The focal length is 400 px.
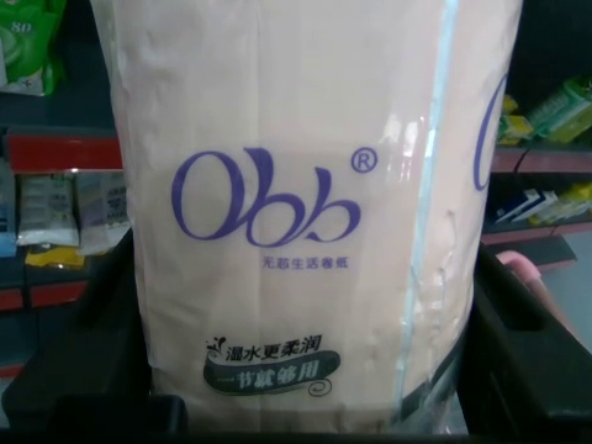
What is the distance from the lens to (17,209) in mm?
670

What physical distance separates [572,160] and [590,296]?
132.9 cm

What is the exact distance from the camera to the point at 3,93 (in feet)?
1.23

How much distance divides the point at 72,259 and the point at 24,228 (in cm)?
9.5

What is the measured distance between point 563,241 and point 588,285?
0.739ft

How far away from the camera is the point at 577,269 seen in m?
1.98

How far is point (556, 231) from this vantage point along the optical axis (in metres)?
1.55

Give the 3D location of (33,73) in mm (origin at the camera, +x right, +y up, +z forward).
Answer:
(-250, 142, 364)

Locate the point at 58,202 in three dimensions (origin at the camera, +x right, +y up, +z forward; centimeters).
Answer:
(-43.9, 3.5, 71.0)

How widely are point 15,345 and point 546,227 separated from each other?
166.9 cm

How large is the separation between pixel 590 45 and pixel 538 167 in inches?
9.12

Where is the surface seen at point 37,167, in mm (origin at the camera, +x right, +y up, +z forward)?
(-258, 55, 382)

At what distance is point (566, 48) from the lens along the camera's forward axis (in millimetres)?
717

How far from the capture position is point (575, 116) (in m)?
0.80

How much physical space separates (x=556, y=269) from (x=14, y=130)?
221.6 centimetres

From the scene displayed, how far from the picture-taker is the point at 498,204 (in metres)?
1.32

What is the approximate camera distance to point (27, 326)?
36.44 inches

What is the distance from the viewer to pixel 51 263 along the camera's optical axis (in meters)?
0.69
